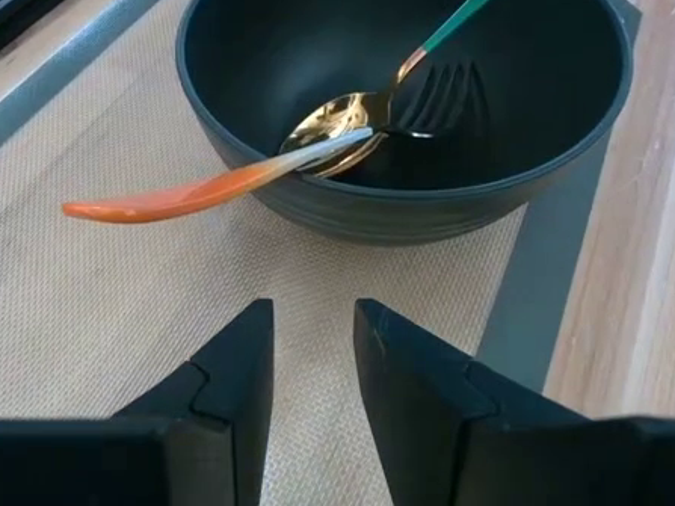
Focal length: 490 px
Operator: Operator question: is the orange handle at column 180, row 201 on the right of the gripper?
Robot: no
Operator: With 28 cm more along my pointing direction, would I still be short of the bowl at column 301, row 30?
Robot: no
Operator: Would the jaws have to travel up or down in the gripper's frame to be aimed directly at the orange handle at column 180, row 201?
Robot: up
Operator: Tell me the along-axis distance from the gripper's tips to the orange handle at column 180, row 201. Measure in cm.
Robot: 0.8
